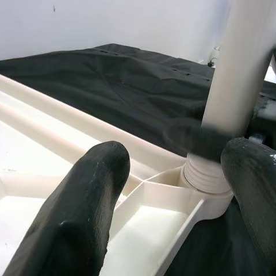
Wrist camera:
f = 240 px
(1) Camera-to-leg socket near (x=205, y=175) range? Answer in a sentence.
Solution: It's roughly 182 mm from the lens.
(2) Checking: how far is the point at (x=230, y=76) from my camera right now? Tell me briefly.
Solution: Maybe 155 mm.
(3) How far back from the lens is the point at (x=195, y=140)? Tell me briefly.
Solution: About 177 mm.
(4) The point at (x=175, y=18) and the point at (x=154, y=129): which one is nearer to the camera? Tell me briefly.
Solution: Going with the point at (x=154, y=129).
